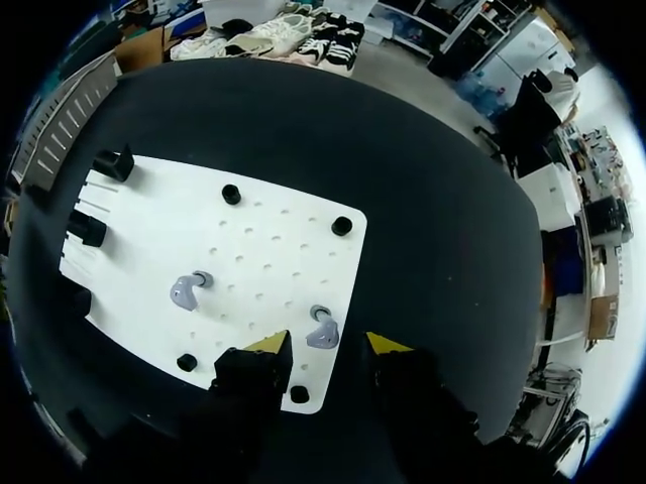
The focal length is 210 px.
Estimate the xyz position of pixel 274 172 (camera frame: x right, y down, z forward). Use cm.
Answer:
(-4.2, -6.4, 15.6)

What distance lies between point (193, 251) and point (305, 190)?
0.095 meters

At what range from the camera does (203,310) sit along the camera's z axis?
4.79 inches

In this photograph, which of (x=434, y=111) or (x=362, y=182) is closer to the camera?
(x=362, y=182)

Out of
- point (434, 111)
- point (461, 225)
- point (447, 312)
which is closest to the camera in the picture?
point (447, 312)

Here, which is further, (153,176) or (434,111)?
(434,111)

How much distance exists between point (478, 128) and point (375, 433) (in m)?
2.412

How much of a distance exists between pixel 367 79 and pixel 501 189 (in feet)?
5.495

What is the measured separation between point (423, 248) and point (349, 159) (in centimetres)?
10.2

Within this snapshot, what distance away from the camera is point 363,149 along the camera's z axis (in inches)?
7.08

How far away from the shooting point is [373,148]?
18.3 cm

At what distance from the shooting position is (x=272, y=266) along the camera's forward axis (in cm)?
13.7

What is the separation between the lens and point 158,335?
0.109 m

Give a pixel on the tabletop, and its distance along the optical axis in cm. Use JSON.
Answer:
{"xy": [434, 202], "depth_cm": 18.8}

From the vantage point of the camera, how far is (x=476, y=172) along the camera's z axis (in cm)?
22.0

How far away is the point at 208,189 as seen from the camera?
135mm

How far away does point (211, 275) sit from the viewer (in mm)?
126

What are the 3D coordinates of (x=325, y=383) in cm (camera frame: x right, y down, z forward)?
(-0.1, 9.3, 13.1)

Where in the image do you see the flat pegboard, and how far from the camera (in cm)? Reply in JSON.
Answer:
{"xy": [274, 253], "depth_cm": 13.9}
